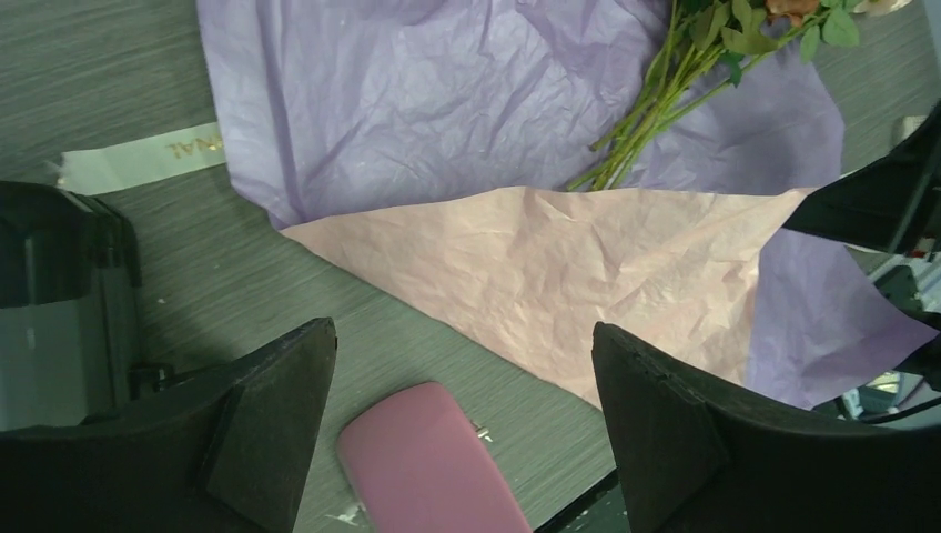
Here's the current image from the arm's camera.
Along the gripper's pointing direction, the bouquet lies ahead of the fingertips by 29.2 centimetres.
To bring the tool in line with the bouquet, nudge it right.
